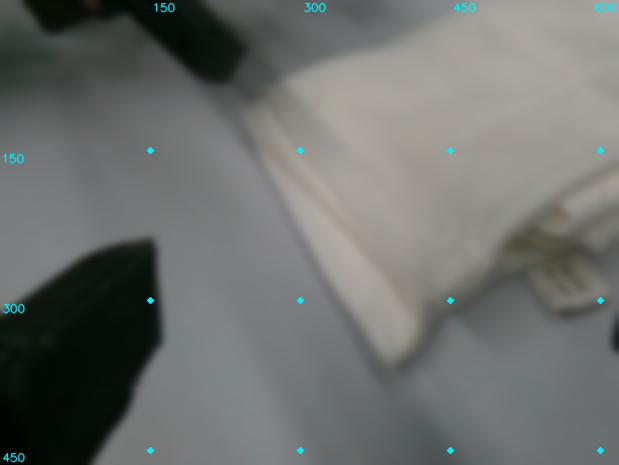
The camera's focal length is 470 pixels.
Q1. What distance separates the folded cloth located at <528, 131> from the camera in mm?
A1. Around 172 mm.

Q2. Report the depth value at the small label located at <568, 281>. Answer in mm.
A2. I'd estimate 163 mm.

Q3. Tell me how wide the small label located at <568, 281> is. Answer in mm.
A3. Probably around 22 mm.

